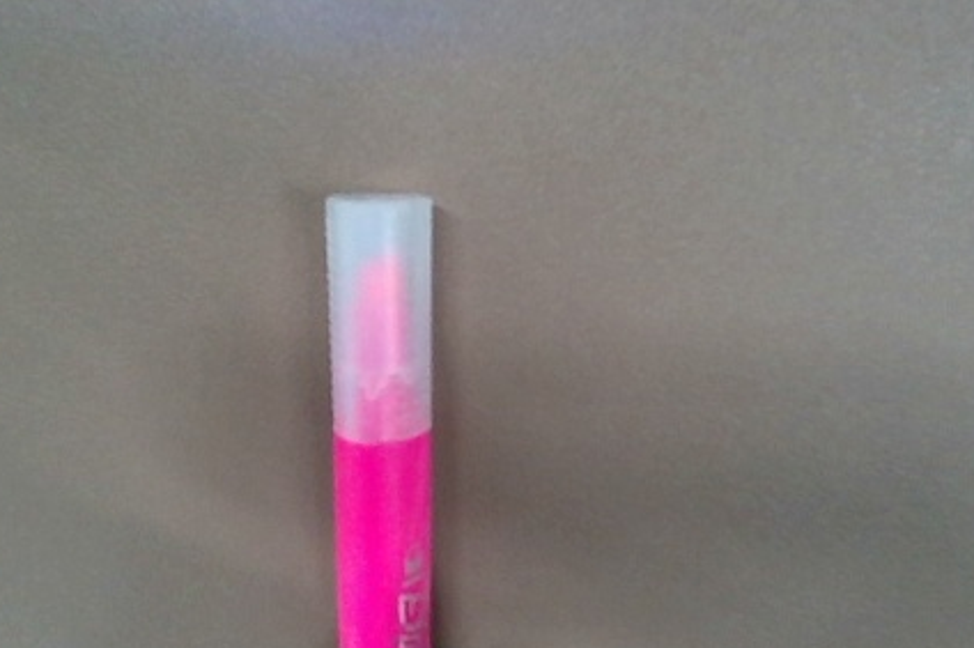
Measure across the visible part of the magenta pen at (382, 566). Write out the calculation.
Actual span ≈ 1.5 cm
Edge pixels: (336, 566), (433, 566)
Apparent span = 433 − 336 = 97 px
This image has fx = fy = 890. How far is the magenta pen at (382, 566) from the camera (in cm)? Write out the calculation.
Distance = focal length × actual span / apparent span = 890 × 1.5 / 97 = 13.8 cm
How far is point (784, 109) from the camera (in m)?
0.124
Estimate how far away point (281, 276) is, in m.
0.136
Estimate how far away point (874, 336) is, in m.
0.132
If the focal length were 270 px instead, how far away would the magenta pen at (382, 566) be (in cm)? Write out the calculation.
Distance = focal length × actual span / apparent span = 270 × 1.5 / 97 = 4.2 cm
